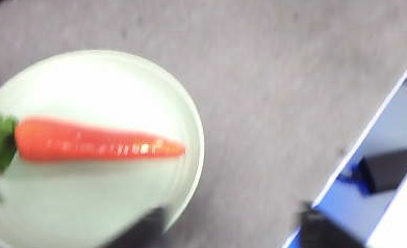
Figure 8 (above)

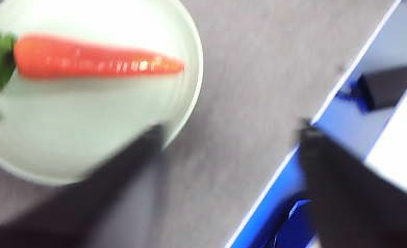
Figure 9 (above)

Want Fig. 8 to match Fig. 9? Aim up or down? down
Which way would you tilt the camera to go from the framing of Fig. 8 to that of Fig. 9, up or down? down
